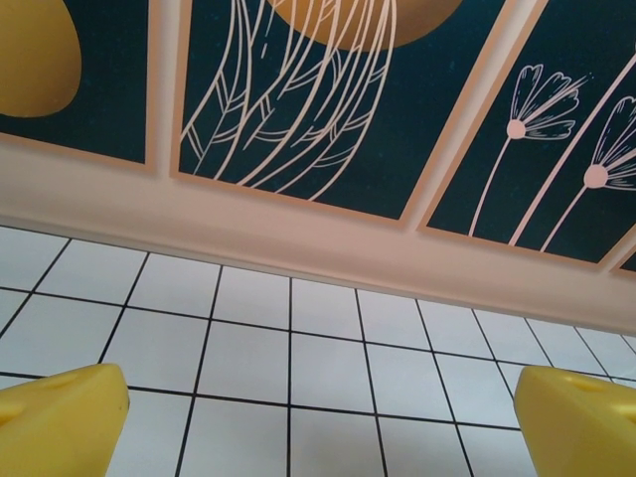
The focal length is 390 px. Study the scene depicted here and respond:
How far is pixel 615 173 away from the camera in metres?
0.529

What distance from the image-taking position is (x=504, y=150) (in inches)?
19.80

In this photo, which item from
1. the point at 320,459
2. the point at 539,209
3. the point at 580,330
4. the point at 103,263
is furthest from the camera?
the point at 580,330

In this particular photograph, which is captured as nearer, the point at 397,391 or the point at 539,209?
the point at 397,391

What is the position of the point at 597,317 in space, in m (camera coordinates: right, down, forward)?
(0.507, 0.138, 0.700)

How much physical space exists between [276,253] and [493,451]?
0.373 m

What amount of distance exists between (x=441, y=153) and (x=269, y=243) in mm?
269

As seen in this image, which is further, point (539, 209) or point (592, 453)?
point (539, 209)

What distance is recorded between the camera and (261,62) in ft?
1.409

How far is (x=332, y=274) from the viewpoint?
620 millimetres

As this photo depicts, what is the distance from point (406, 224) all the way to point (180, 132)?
328 mm

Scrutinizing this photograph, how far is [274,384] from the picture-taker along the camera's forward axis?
0.435 meters

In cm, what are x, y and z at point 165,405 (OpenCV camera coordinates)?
(-14.8, 16.3, 38.4)

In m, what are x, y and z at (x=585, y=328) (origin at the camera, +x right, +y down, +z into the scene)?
(0.472, 0.154, 0.681)

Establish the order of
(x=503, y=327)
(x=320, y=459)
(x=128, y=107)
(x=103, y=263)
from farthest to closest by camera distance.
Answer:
(x=503, y=327)
(x=103, y=263)
(x=128, y=107)
(x=320, y=459)

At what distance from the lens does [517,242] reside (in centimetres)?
59.7

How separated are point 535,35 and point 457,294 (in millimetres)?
386

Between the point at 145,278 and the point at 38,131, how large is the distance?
0.217 metres

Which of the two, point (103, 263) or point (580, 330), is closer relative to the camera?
point (103, 263)

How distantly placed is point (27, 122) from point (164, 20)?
8.46 inches

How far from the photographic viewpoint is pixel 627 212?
0.569 m

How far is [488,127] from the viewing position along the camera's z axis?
483 millimetres

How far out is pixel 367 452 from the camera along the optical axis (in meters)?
0.402
